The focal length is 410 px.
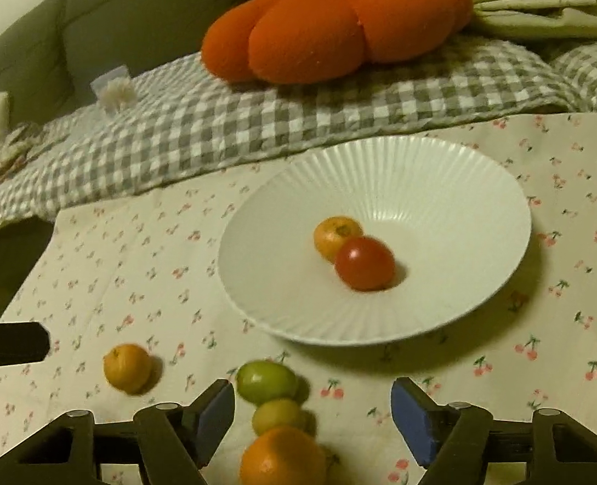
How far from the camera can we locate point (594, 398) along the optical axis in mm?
161

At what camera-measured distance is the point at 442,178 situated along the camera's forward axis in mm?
300

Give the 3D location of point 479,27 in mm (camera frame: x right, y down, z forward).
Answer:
(258, -326, 500)

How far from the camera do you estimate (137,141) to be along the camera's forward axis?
50.4 cm

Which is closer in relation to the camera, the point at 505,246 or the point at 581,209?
the point at 505,246

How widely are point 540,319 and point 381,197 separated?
15.9 centimetres

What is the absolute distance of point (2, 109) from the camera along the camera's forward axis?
0.985m

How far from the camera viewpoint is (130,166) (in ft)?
1.639

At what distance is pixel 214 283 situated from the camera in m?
0.322

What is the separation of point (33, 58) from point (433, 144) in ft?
4.116

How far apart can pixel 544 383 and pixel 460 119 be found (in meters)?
0.284

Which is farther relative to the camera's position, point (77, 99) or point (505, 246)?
point (77, 99)

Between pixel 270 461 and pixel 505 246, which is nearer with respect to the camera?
pixel 270 461

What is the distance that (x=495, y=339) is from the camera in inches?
8.27

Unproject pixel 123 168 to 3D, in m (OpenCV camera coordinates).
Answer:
(-0.230, -0.102, 0.501)

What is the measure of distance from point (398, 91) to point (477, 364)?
317 millimetres

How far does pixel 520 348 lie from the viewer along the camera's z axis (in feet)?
0.658
